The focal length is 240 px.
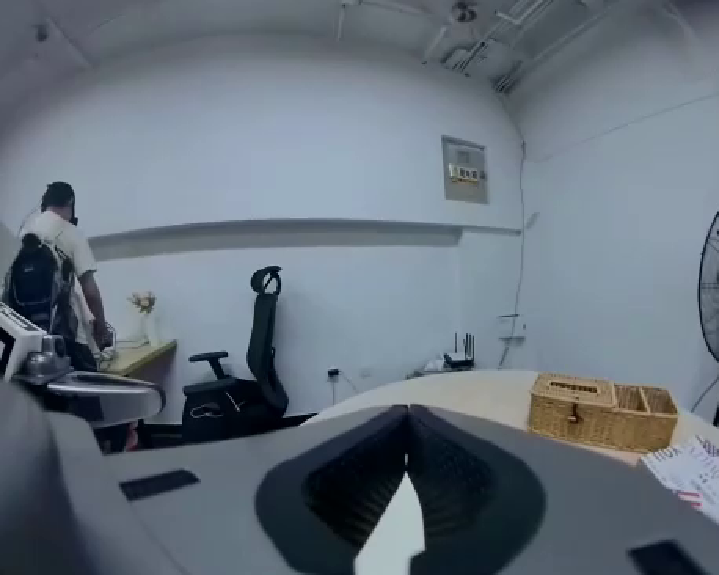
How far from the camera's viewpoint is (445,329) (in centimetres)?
185.6

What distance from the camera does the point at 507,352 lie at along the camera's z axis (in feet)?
6.087

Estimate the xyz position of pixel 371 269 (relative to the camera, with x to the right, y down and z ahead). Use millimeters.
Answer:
(84, -132, 1725)

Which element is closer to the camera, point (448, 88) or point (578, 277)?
point (578, 277)

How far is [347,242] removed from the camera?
1.684m

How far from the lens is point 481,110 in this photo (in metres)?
1.684

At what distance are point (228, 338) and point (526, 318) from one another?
2.447 meters

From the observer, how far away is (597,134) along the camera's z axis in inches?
38.84

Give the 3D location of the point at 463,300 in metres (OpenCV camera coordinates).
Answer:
(0.853, 0.112, 1.811)

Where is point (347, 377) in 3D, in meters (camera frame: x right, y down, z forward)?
(-0.101, 0.675, 1.728)

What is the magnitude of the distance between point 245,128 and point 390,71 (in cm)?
120.9

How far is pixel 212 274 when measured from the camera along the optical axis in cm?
151.6

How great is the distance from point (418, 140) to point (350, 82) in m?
0.694

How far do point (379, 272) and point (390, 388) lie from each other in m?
1.113

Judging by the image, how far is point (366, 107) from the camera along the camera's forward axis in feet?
4.999

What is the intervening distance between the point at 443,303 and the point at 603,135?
1.816 m

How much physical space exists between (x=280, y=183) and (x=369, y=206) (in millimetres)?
609

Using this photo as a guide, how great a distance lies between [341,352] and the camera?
171.3 cm

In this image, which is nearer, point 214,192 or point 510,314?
point 214,192

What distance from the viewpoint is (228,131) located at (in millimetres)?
1383
